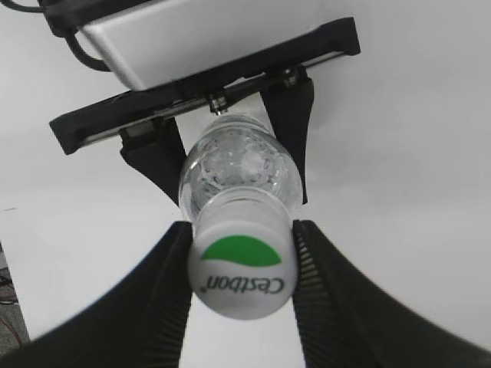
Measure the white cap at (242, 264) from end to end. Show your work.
Physical size ≈ 3.9 cm
Opposite edges: (242, 187), (242, 319)
Apparent size = 319 - 187 = 132 px
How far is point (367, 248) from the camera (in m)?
0.29
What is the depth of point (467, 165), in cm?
28.3
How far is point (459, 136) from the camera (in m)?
0.28
